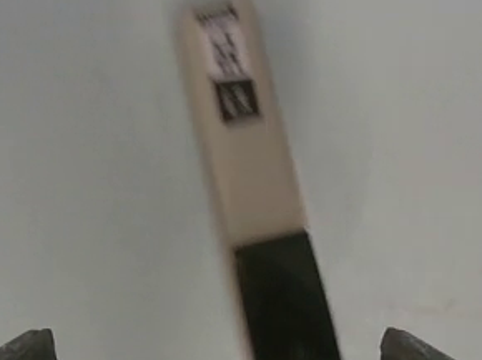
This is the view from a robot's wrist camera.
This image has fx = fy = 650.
open gripper how much for the label at (230, 70)?
0.014 m
Compute the real length of the label at (230, 70).
0.037 m
